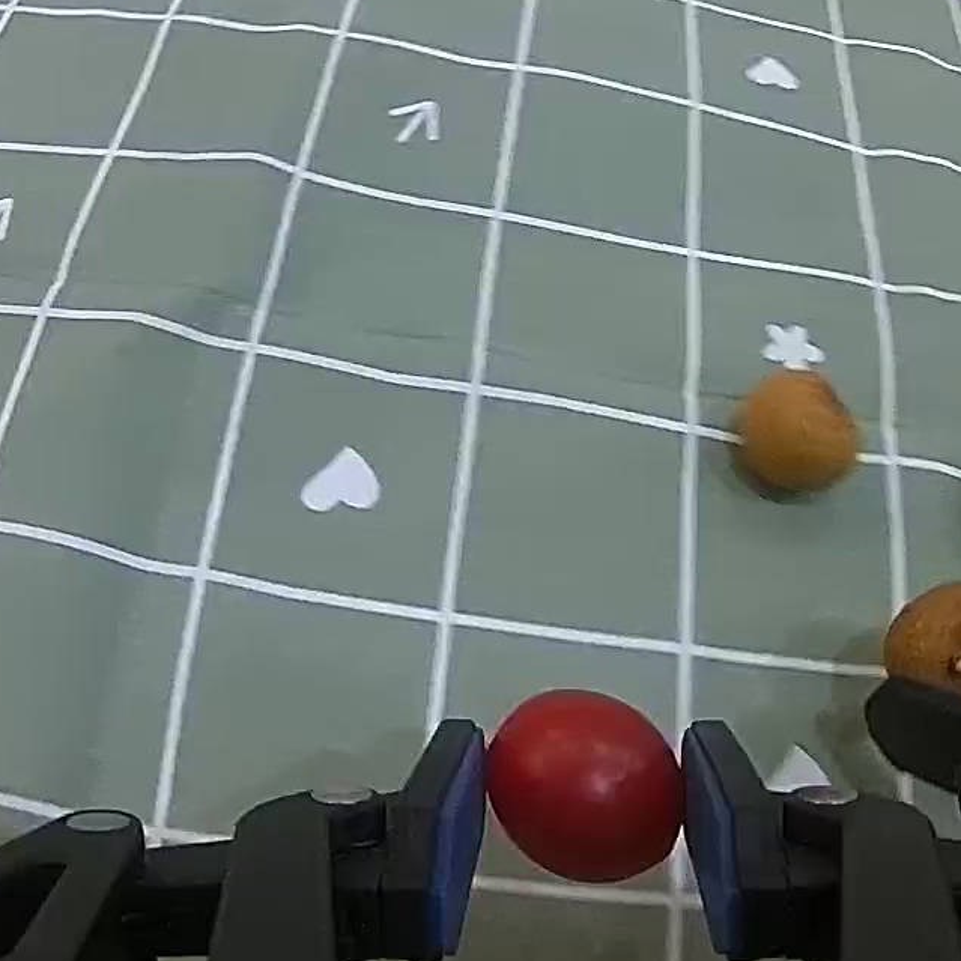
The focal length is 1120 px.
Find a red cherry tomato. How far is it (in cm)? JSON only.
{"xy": [587, 784], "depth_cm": 13.7}
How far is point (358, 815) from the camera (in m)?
0.11
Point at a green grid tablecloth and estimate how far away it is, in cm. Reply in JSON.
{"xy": [62, 378], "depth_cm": 21.1}
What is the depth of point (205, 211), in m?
0.24
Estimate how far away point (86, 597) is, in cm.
19.3
